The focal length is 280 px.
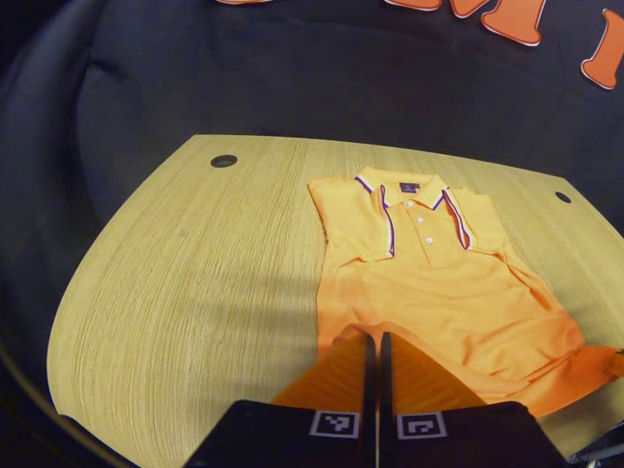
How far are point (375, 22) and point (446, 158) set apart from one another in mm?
420

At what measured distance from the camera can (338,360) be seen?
116 millimetres

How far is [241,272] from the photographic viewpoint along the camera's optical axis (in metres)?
0.338

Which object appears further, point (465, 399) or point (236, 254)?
point (236, 254)

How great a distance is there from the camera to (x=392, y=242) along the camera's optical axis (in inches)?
14.63

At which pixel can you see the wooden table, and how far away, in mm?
[187, 285], 317 mm

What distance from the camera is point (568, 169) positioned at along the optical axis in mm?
569

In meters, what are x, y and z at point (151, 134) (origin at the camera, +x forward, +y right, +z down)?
(0.565, -0.416, -0.263)

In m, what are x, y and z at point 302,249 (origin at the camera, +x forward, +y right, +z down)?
(0.370, -0.013, 0.024)

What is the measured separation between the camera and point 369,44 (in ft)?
1.409

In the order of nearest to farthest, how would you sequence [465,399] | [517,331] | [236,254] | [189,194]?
[465,399]
[517,331]
[236,254]
[189,194]

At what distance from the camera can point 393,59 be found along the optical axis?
1.473 feet

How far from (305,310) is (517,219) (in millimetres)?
449

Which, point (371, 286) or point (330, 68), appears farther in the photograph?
point (330, 68)

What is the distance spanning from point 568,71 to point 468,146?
0.382 metres

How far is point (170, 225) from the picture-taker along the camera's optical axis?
0.401 m

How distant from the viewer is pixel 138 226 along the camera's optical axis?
39.7cm

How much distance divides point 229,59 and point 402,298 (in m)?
0.628
